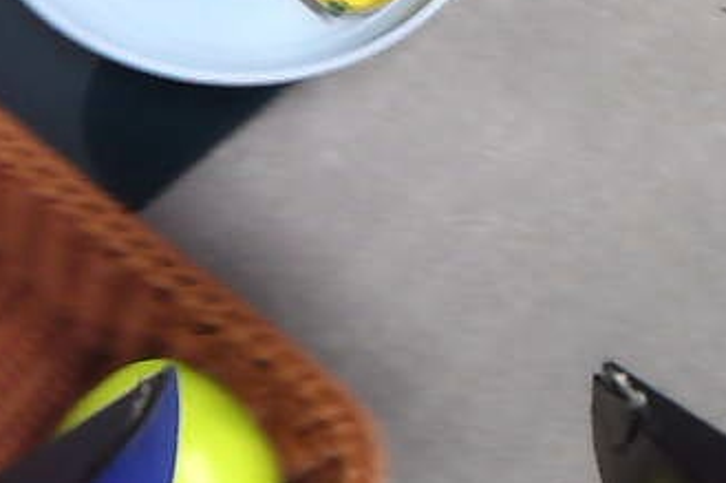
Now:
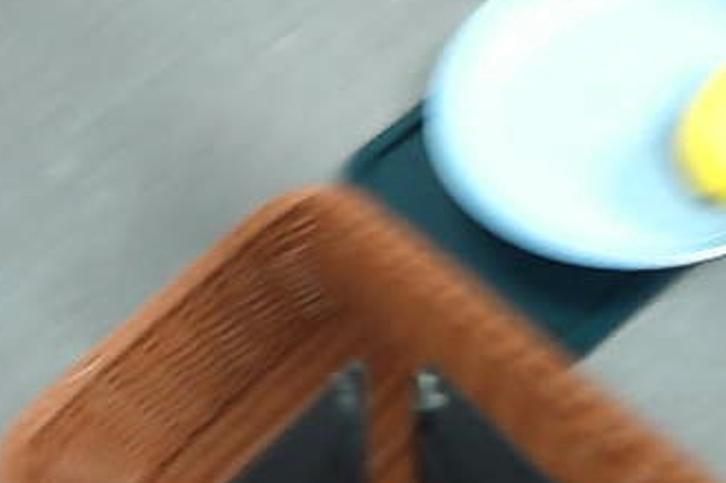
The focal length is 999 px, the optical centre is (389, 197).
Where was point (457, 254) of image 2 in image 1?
[23, 89]
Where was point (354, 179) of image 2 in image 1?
out of view
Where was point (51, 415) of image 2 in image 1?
out of view
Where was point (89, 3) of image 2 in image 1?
out of view
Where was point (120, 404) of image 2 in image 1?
out of view
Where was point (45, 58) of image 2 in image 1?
out of view
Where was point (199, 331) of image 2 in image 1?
out of view
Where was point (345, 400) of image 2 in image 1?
on the gripper
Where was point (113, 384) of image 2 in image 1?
out of view
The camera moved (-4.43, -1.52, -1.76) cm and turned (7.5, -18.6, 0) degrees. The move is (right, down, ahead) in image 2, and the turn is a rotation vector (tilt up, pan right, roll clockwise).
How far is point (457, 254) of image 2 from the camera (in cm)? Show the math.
In image 1: (23, 89)
Lens distortion: small
Corrected for the turn = (23, 89) rotated by (-7.5, 18.6, 0) degrees = (364, 224)
Shift in x = 364 - 457 = -93 px
Pixels from centre = 364 - 389 = -25 px
Depth = (focal length * move right - pixels from centre * move ahead) / shift = (999 * (-4.43) - (-25) * (-1.76)) / (-93) = (-4425.57 - 44) / (-93) = -4469.57 / (-93) = 48.1 cm
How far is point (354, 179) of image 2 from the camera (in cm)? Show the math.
In image 1: out of view, so can't triangulate
Estimated depth: about 53.0 cm
